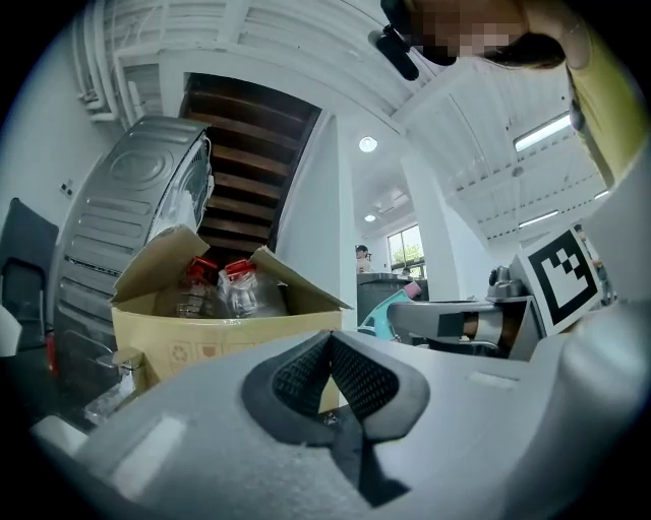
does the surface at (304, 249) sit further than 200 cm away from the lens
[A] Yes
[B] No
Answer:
B
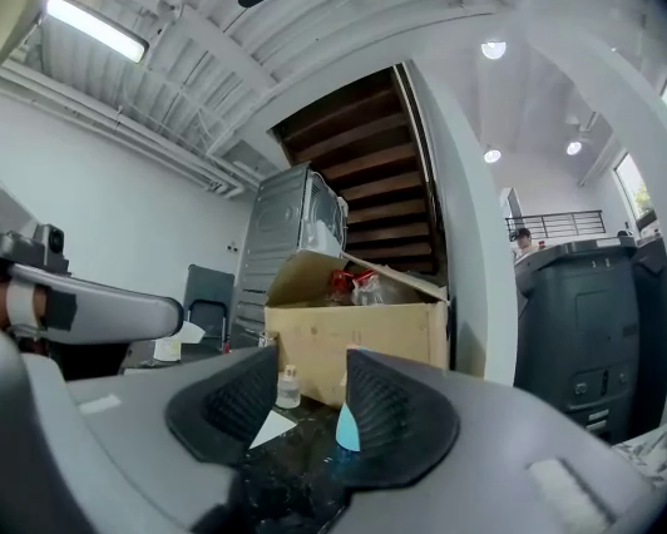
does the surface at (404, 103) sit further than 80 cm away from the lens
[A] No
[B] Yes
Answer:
B
